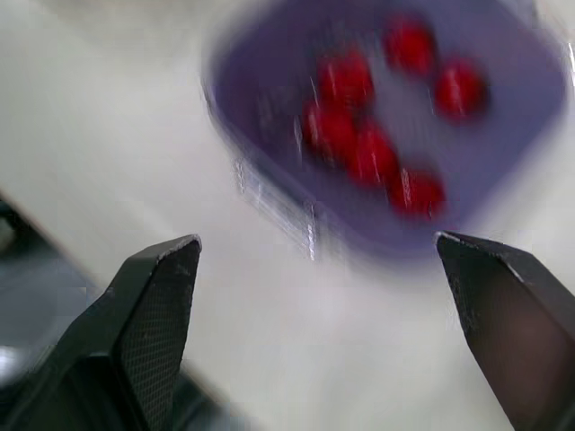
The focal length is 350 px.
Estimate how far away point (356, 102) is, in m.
0.21
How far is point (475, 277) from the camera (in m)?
0.08
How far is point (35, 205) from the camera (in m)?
0.21
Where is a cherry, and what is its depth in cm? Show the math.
Location: (410, 47)
Edge pixels: (384, 46), (436, 46)
Size in the image = 436 − 384 = 52 px
Physical size ≈ 3.0 cm
Distance from the camera = focal length × physical size ÷ size in the image = 350 × 3.0 ÷ 52 = 20.2 cm
